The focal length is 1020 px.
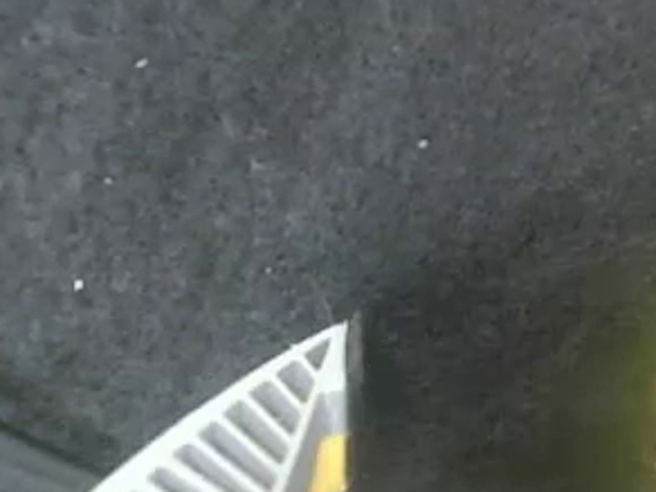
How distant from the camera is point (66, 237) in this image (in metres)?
0.124

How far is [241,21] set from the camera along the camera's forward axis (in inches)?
4.52

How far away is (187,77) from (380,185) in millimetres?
25

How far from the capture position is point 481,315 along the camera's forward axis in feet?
0.404

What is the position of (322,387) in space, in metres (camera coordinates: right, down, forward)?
(-0.001, 0.015, 0.106)

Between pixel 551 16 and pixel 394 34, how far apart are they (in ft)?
0.059

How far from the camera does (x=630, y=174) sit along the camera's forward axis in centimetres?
11.7

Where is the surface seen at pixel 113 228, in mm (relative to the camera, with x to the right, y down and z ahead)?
(-25, -2, 123)

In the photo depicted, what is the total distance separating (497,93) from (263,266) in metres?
0.034

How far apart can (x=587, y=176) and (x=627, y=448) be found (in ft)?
0.119

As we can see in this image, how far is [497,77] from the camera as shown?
115mm

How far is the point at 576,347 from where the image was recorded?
0.124 meters

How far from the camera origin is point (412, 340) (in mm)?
125

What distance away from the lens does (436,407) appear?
12.7 centimetres

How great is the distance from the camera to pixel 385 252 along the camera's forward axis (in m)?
0.122

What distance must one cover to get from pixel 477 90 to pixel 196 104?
0.032 metres

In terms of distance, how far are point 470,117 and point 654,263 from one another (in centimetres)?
2.9

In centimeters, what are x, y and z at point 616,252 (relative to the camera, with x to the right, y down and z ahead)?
(3.5, 0.1, 12.0)
